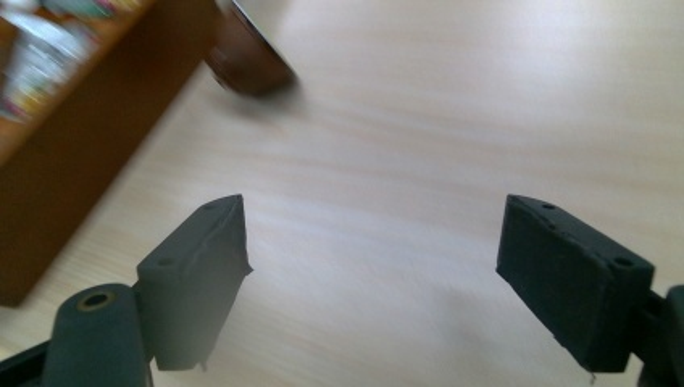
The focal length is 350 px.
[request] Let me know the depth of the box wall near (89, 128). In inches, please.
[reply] Estimated at 6.4 in.
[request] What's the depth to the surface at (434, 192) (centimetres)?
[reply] Roughly 16.2 cm from the viewpoint.
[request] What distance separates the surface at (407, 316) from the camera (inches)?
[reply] It's roughly 5.4 in from the lens.
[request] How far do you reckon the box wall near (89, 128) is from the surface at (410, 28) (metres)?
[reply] About 0.184 m, straight-line.
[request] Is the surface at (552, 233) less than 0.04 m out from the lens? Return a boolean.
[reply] false
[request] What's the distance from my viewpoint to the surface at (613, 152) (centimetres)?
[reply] The camera is 16.0 cm from the surface at (613, 152).
